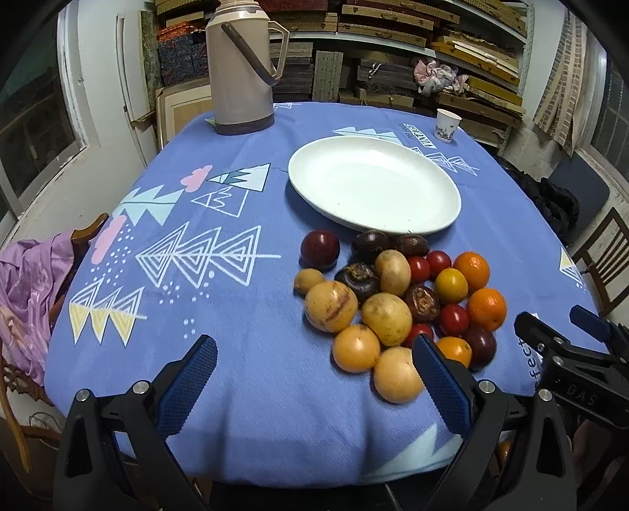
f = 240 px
Which of the orange-yellow fruit @ [486, 304] or the beige thermos jug @ [243, 75] could the wrist camera touch with a shorter straight move? Answer in JSON. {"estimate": "the orange-yellow fruit"}
With the origin at the beige thermos jug @ [243, 75] and x increasing to the left in the image, is the paper cup @ [448, 121]'s x coordinate negative or positive? Answer in JSON. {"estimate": "negative"}
Looking from the camera, on which side of the yellow speckled fruit @ [330, 304] would you find the orange-yellow fruit @ [486, 304], right or left? Answer in JSON. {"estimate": "right"}
Between the yellow speckled fruit @ [330, 304] and the orange-yellow fruit @ [486, 304], which has the smaller pixel column number, counting from the image's left edge: the orange-yellow fruit @ [486, 304] or the yellow speckled fruit @ [330, 304]? Answer in JSON. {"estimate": "the yellow speckled fruit"}
